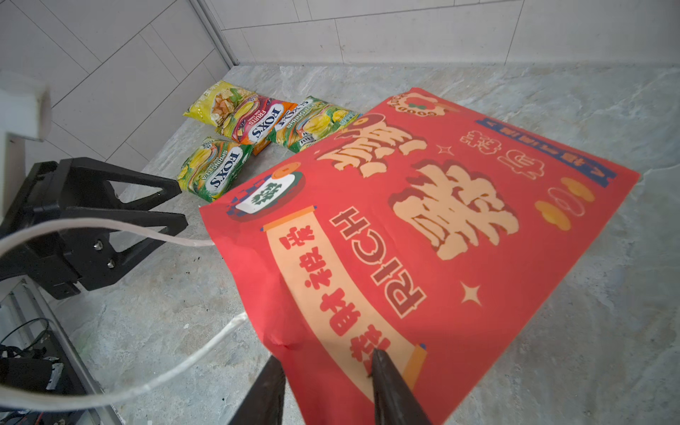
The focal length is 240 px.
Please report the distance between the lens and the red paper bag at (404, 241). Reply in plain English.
Along the camera's viewing axis, the red paper bag is 12.9cm out.
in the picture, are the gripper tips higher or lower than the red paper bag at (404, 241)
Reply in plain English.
The gripper tips are lower in the picture.
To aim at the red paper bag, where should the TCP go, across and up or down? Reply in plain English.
Relative to where the gripper currently aims, the red paper bag lies 4.0cm to the right and 2.3cm up.
